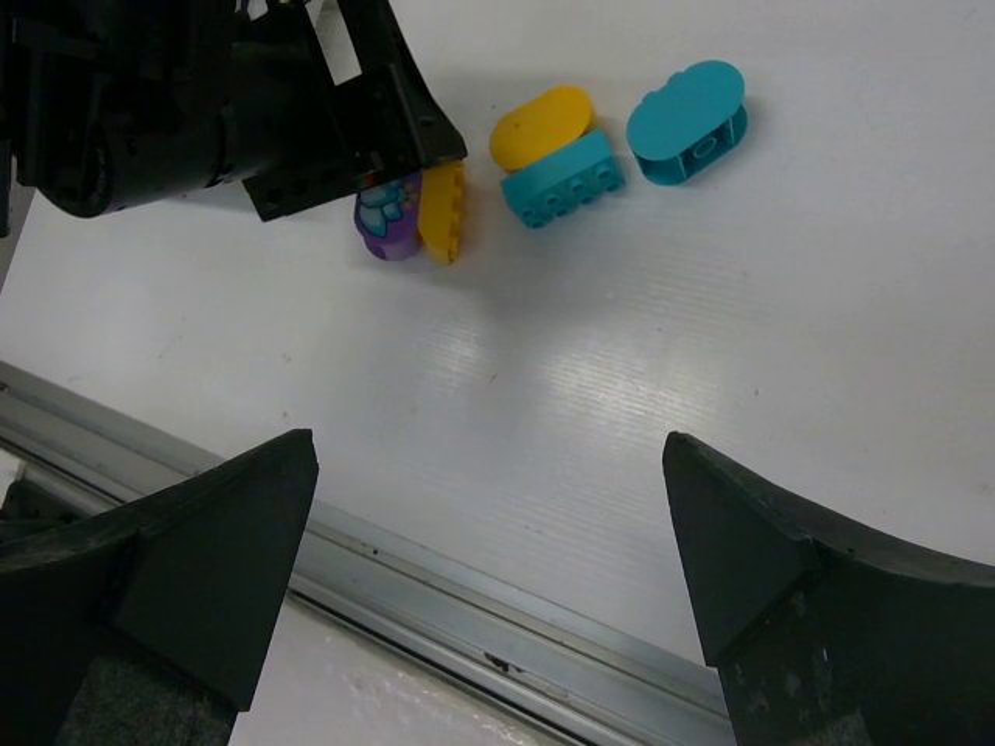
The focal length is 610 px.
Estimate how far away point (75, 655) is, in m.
0.069
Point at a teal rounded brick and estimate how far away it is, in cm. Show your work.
Position in the image: (687, 123)
Edges: (636, 158), (743, 83)
Span in the image = sqrt((743 - 636)^2 + (158 - 83)^2) = 131 px
Actual span ≈ 6.2 cm
Distance from the camera = focal length * actual span / span in the image = 610 * 6.2 / 131 = 28.9 cm
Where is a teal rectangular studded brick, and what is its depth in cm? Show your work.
Position in the image: (563, 177)
Edges: (509, 207), (614, 154)
Span in the image = sqrt((614 - 509)^2 + (207 - 154)^2) = 118 px
Actual span ≈ 6.4 cm
Distance from the camera = focal length * actual span / span in the image = 610 * 6.4 / 118 = 33.1 cm
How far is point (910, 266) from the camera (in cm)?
28.4
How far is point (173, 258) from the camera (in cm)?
50.2
